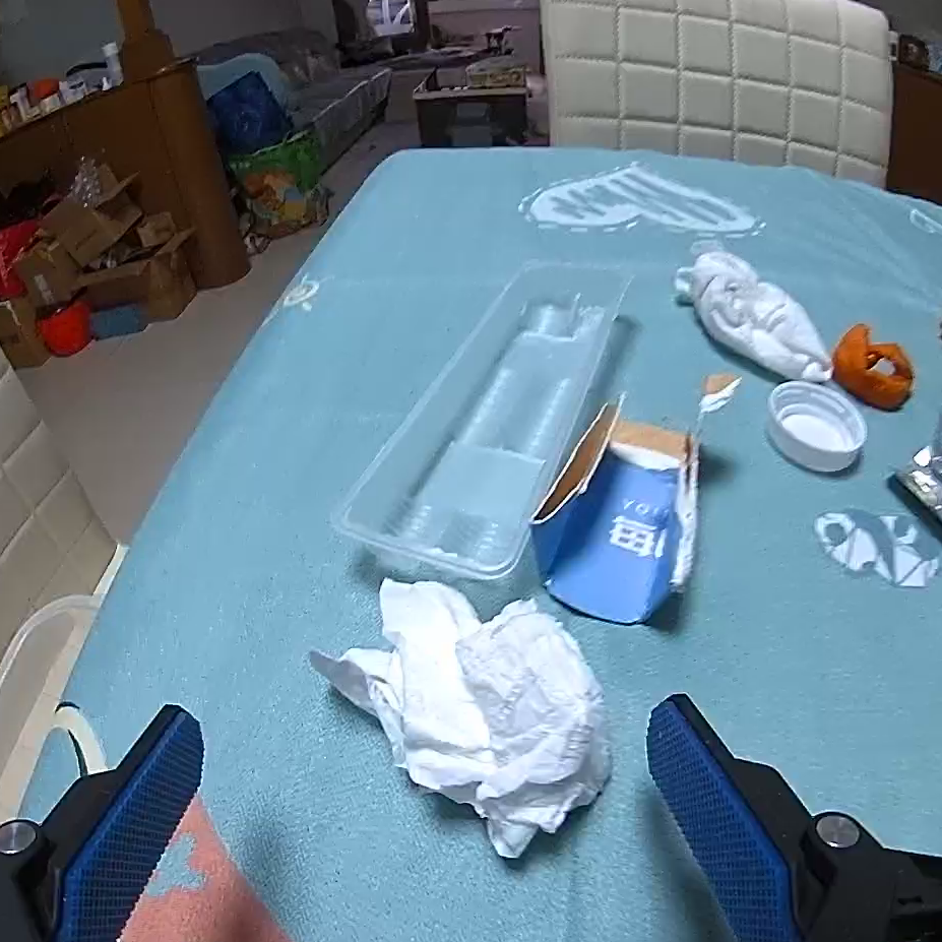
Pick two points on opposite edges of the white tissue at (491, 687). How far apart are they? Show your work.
Physical size ≈ 4.5 cm
Endpoints: (407, 770), (557, 622)
Size in the image = √((557 − 407)² + (770 − 622)²) = 211 px
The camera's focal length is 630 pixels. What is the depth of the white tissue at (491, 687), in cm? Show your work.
Depth = focal length × physical size / size in the image = 630 × 4.5 / 211 = 13.4 cm
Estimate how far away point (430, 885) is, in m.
0.127
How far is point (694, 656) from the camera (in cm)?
15.6
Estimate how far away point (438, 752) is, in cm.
12.5
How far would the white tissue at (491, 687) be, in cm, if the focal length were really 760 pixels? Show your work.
Depth = focal length × physical size / size in the image = 760 × 4.5 / 211 = 16.2 cm
